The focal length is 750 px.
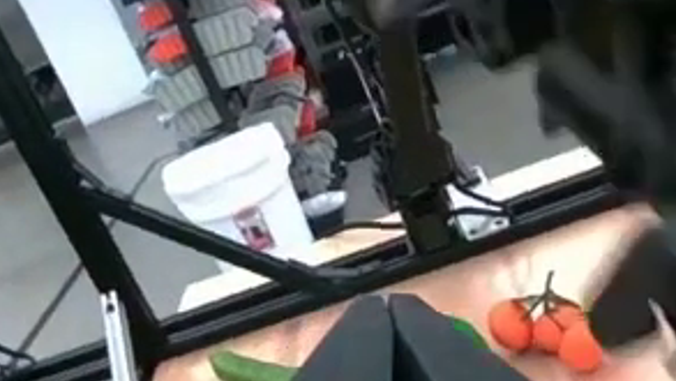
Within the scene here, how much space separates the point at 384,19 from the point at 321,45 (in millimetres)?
3792

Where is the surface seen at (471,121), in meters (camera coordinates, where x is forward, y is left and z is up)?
(3.717, -0.655, 0.341)

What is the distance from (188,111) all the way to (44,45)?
3103mm

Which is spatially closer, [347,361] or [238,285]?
[347,361]

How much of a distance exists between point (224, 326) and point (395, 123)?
324mm

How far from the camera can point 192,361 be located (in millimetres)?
855

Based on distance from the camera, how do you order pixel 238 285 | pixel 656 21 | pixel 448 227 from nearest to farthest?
pixel 656 21 → pixel 448 227 → pixel 238 285

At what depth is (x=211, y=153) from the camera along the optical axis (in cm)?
265.0

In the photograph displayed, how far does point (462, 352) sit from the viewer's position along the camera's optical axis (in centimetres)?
8.5

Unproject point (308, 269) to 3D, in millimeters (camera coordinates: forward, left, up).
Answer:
(850, 35, -89)

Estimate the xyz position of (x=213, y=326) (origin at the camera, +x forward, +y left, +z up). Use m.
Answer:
(0.886, 0.150, -0.162)

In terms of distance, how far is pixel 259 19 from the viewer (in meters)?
2.845

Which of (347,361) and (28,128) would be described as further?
(28,128)

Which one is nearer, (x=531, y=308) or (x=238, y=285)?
(x=531, y=308)

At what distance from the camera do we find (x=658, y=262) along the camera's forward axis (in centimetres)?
22.8

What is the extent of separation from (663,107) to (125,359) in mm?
669

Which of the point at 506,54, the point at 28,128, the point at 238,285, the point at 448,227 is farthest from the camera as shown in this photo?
the point at 238,285

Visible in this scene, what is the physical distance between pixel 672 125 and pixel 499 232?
1.779ft

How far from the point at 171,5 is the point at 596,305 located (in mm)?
2622

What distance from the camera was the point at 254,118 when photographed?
116.76 inches

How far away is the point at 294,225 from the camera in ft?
8.873

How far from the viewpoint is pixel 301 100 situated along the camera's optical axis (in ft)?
10.223

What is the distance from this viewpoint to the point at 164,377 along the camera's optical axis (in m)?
0.847
